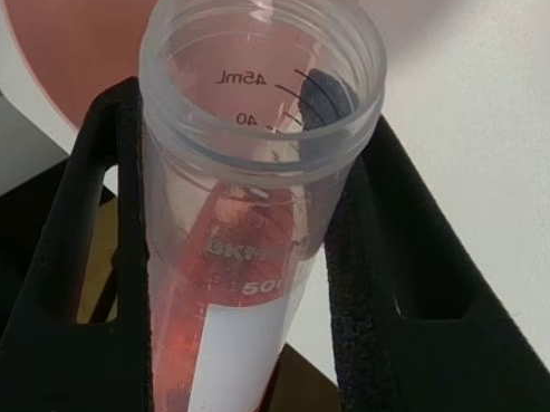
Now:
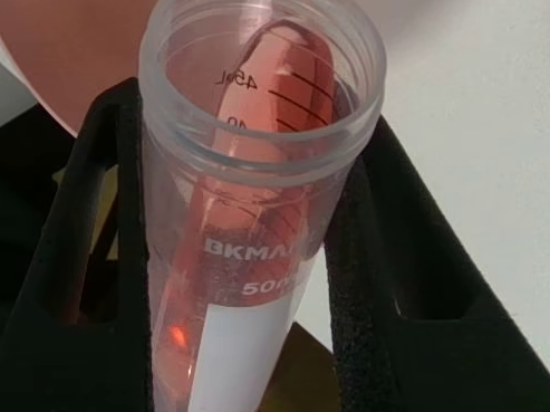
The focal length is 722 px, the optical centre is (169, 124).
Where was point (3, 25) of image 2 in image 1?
[26, 40]
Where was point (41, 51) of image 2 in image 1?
[61, 62]
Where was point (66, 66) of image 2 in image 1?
[84, 77]
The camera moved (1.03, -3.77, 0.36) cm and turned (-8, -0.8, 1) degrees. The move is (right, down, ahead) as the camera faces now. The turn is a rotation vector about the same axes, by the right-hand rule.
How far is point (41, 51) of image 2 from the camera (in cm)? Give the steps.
In image 1: (61, 62)
Lens distortion: small
Corrected for the turn = (61, 62) rotated by (8, 0.8, -1) degrees = (67, -39)
Shift in y = -39 - 51 = -90 px
Pixels from centre = -39 - 124 = -163 px
Depth = (focal length · move down - pixels from centre · move ahead) / shift = (722 · (-3.77) - (-163) · 0.36) / (-90) = (-2721.94 - (-58.68)) / (-90) = -2663.26 / (-90) = 29.6 cm
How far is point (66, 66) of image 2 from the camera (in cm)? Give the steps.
In image 1: (84, 77)
Lens distortion: small
Corrected for the turn = (84, 77) rotated by (8, 0.8, -1) degrees = (91, -24)
Shift in y = -24 - 66 = -90 px
Pixels from centre = -24 - 124 = -148 px
Depth = (focal length · move down - pixels from centre · move ahead) / shift = (722 · (-3.77) - (-148) · 0.36) / (-90) = (-2721.94 - (-53.28)) / (-90) = -2668.66 / (-90) = 29.7 cm
